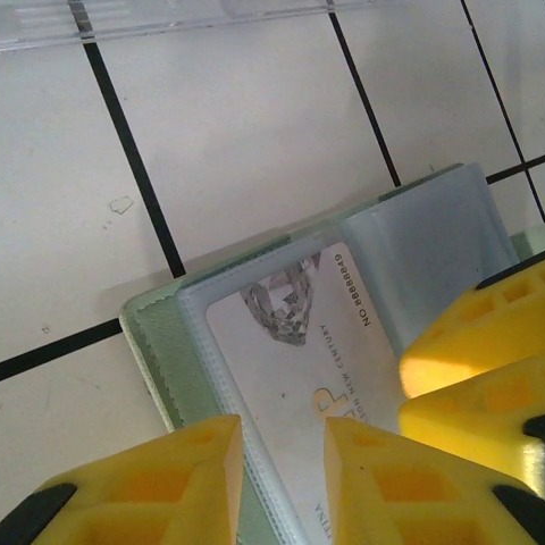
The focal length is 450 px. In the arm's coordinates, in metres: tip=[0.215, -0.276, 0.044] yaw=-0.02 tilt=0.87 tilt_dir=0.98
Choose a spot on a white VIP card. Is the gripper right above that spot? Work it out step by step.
White VIP card: pixel (290, 352)
Where the gripper would land: (212, 426)
Gap right in the image ≈ 0.020 m
Gap up in the image ≈ 0.020 m
Image right, in the arm's axes = (cos(yaw), sin(yaw)) = (cos(-0.02), sin(-0.02)) = (1.000, -0.020)
Image up, in the arm's axes = (-sin(yaw), cos(yaw)) = (0.020, 1.000)
Move = gap right * image right + gap up * image up = 0.020 * (1.000, -0.020) + 0.020 * (0.020, 1.000) = (0.020, 0.020) m
New position = tip + move = (0.215, -0.276) + (0.020, 0.020) = (0.235, -0.256) m
Distance to move = sqrt(0.020^2 + 0.020^2) = 0.028 m
Lined up (within 0.02 m)? 0.028 >= 0.02, so no
